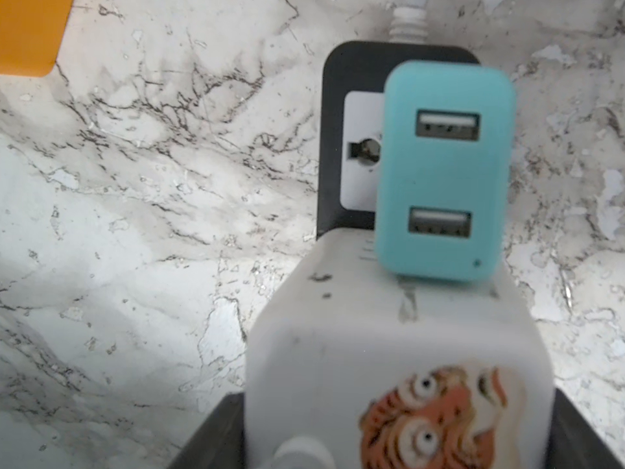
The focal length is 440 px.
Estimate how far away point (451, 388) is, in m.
0.074
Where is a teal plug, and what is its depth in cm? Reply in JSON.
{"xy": [450, 104], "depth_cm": 8.3}
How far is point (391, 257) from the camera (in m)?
0.089
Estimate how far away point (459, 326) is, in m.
0.077
